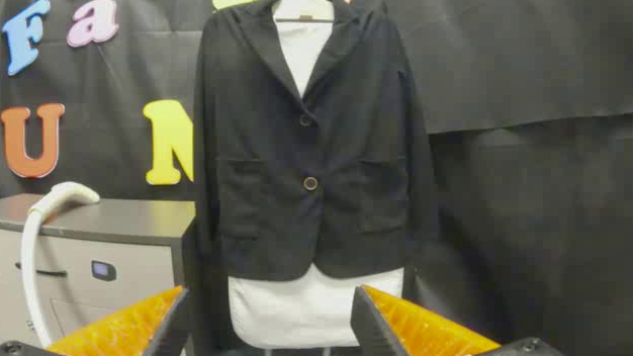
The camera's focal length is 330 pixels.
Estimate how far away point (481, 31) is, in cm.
63.6
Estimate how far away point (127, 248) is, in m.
0.45
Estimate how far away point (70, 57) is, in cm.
95.3
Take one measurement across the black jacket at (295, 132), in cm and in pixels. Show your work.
Actual size: about 44.5 cm
Edge pixels: (193, 138), (424, 125)
Apparent size = sqrt((424 - 193)^2 + (138 - 125)^2) = 231 px
